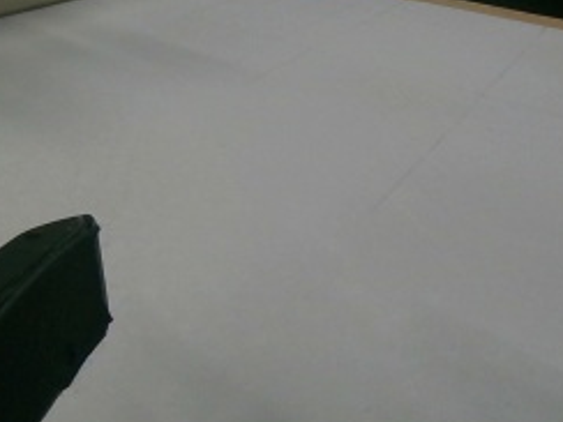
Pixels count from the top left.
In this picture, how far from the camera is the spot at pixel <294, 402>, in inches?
About 5.5 in.
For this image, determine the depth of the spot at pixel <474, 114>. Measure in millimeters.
About 271 mm.
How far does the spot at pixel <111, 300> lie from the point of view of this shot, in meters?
About 0.169 m.
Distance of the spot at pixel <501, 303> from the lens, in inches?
About 6.5 in.
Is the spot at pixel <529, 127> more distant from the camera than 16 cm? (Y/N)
Y.
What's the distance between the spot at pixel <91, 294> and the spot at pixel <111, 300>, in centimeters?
About 9.0 cm.
